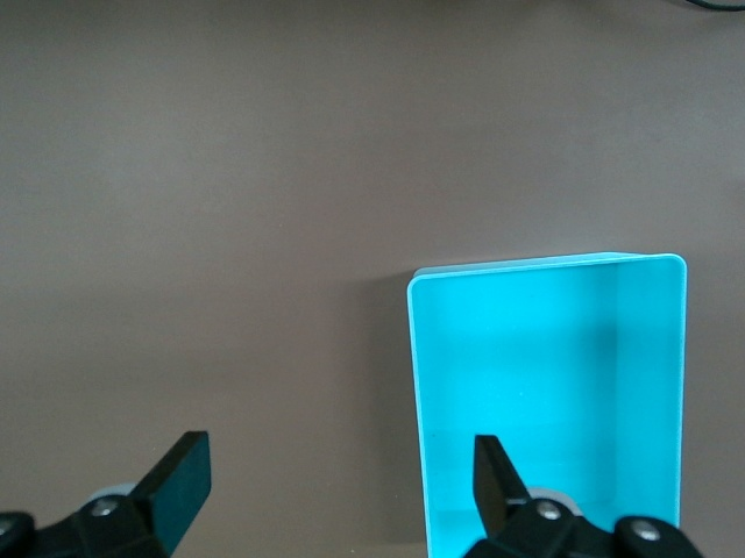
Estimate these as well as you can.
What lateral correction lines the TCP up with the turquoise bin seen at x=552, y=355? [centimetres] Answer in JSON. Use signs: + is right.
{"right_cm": 21.1}
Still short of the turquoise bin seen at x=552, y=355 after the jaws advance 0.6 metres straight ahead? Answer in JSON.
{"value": false}
